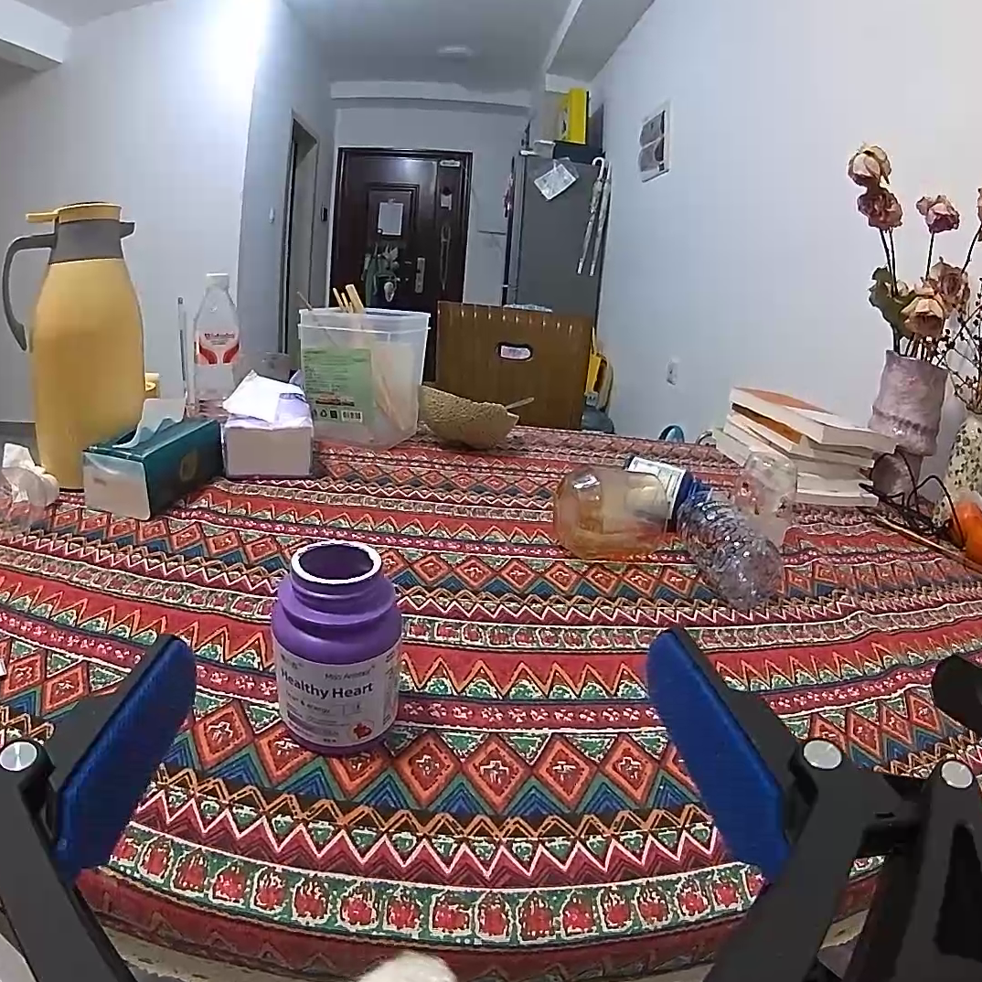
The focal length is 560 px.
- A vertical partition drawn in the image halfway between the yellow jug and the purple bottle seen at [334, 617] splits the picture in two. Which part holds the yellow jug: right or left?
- left
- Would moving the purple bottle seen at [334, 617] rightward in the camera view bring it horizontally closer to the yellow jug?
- no
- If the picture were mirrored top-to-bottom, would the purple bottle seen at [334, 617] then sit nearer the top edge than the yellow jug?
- yes
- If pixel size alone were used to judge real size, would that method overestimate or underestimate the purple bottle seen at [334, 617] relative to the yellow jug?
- overestimate
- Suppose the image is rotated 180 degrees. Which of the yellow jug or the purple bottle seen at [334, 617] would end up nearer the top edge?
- the purple bottle
